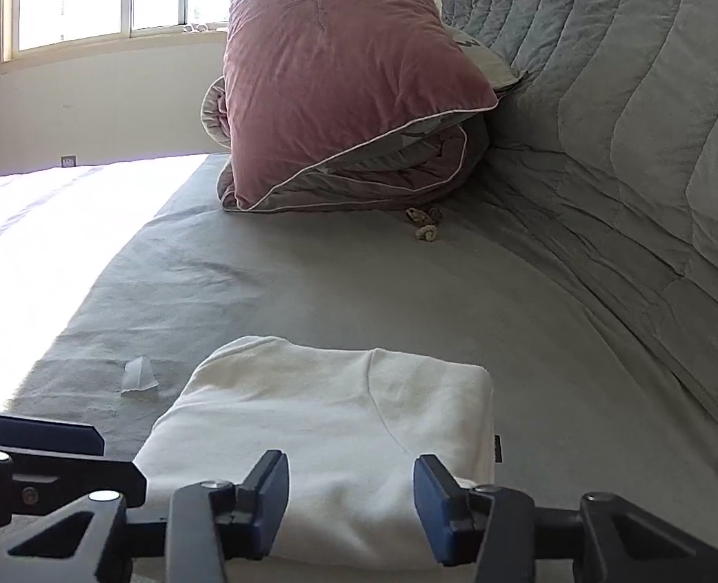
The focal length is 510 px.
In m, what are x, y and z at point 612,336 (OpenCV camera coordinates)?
(0.254, 0.041, 0.466)

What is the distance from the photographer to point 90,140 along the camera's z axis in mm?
2287

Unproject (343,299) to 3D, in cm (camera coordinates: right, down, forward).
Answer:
(-1.7, 0.8, 55.8)

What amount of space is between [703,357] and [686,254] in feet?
0.381

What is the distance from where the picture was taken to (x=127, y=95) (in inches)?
88.82

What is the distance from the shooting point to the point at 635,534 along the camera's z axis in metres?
0.072

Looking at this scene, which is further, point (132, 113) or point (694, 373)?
point (132, 113)

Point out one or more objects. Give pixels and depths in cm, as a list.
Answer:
- white garment [343, 440]: 23.3 cm
- pink pillow [343, 61]: 65.3 cm

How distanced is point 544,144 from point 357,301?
41.3 centimetres

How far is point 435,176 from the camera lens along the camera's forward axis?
2.950ft

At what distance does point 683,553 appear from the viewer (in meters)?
0.061

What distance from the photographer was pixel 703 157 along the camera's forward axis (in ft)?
1.274

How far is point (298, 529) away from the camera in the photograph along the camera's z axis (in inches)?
6.95

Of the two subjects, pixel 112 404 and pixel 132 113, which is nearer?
pixel 112 404

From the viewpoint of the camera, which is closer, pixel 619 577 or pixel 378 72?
pixel 619 577

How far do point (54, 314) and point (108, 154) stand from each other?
85.21 inches

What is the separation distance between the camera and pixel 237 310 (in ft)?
1.750

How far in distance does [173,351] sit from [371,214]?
1.665 feet
